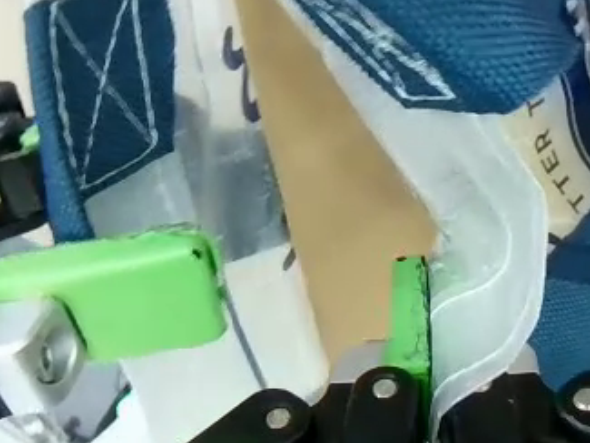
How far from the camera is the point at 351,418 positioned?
100mm

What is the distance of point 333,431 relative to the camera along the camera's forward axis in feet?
0.34

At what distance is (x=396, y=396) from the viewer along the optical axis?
104 millimetres

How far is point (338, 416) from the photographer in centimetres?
10.7

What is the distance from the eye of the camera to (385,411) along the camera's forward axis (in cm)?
10.1
